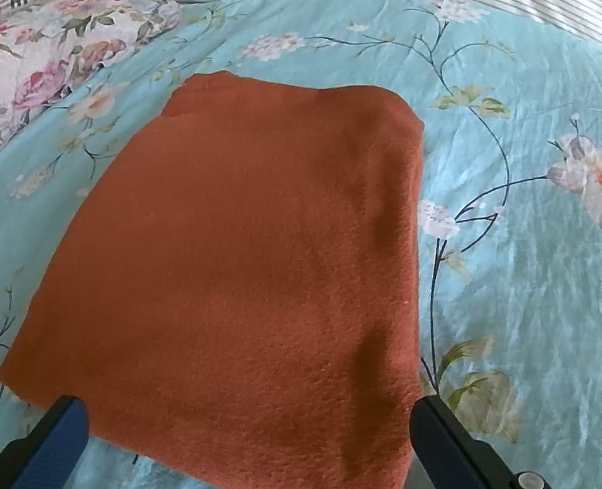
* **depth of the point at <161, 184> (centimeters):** 24.8
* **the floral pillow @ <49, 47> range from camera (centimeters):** 46.6
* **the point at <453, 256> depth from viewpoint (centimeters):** 23.2
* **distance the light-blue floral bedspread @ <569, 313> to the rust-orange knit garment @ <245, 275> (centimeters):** 18.8
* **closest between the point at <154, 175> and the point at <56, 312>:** point at <56, 312>
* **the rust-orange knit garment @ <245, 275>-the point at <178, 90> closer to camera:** rust-orange knit garment @ <245, 275>
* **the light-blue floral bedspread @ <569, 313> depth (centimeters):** 18.6
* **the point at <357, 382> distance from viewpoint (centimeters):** 15.9
